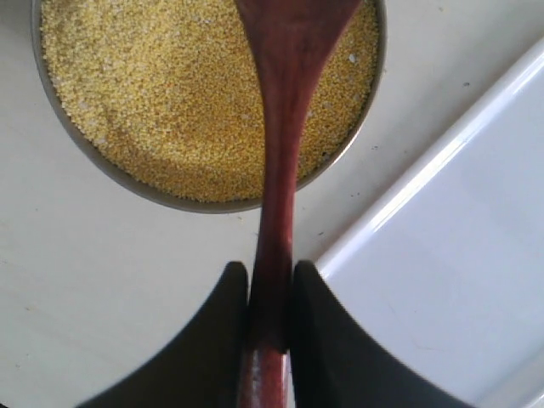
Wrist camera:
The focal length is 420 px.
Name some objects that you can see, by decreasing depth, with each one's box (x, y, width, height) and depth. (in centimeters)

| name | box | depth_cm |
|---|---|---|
| white tray | [318, 39, 226, 369] | 28.6 |
| round bowl | [31, 0, 356, 213] | 20.0 |
| yellow grain | [42, 0, 336, 202] | 20.0 |

